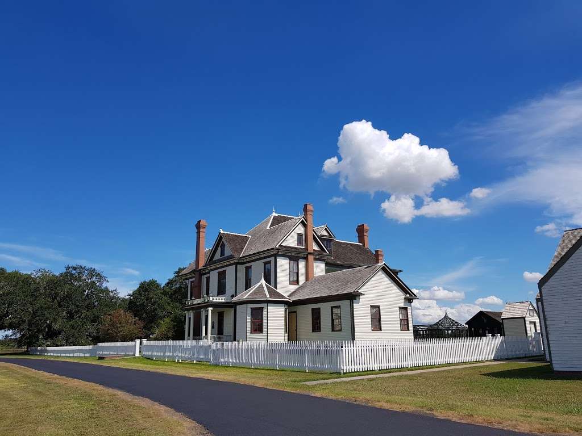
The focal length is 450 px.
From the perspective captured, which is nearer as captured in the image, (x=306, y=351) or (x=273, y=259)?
(x=306, y=351)

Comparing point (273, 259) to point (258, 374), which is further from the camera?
point (273, 259)

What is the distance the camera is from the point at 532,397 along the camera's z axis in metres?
12.5

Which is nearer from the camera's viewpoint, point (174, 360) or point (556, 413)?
point (556, 413)

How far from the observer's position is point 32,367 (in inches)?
1160

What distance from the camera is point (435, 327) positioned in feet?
162

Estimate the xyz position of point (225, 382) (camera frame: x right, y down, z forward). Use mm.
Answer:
(-2523, 6345, 17359)

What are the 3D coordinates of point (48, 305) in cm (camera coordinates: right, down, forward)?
(-3192, 1146, 5934)

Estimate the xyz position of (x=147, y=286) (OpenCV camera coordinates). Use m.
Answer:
(-21.07, 10.14, 66.31)

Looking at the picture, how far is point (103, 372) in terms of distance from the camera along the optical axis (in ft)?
76.7

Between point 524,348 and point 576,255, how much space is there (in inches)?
643

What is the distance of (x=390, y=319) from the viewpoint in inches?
1261

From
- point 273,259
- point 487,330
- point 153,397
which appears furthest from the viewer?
point 487,330

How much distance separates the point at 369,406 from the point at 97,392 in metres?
8.99

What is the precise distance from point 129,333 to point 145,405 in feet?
147

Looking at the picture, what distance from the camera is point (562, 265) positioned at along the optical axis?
60.6 feet

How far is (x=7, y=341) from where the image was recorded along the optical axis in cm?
6794

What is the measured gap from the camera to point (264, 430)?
8883mm

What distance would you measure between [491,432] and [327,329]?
2366 cm

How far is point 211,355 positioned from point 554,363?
1996 centimetres

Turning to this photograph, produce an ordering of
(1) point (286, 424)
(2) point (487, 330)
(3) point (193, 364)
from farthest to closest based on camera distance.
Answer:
(2) point (487, 330)
(3) point (193, 364)
(1) point (286, 424)

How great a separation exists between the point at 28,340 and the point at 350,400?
61811mm

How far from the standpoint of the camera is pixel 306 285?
3619 cm
